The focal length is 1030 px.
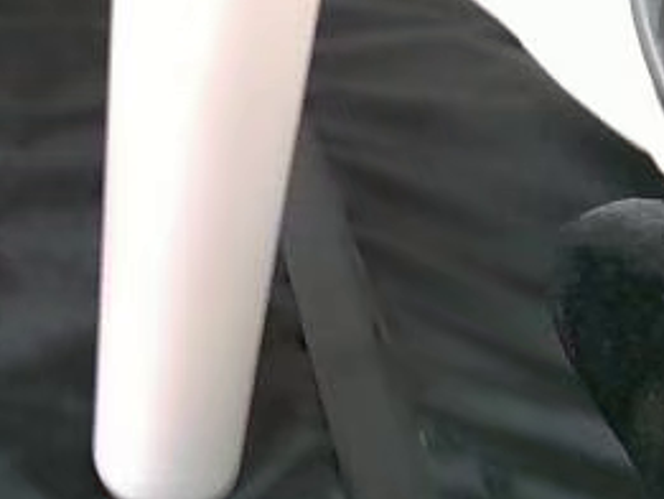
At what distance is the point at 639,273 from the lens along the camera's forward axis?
0.301 ft

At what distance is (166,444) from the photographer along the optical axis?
173mm

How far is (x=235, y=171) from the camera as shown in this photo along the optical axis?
164 mm

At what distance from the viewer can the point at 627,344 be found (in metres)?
0.095

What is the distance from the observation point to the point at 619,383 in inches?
3.83

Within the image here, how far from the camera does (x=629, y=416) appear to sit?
0.317 feet

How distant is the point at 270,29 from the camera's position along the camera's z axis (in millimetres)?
156
